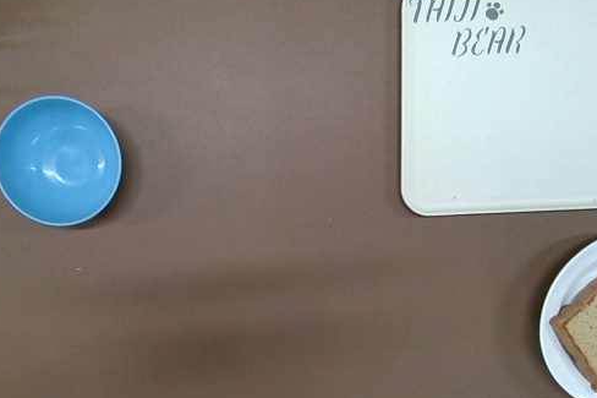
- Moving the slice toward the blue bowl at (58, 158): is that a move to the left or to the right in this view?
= left
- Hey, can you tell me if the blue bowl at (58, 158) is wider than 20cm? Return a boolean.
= false
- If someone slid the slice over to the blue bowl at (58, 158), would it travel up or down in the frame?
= up
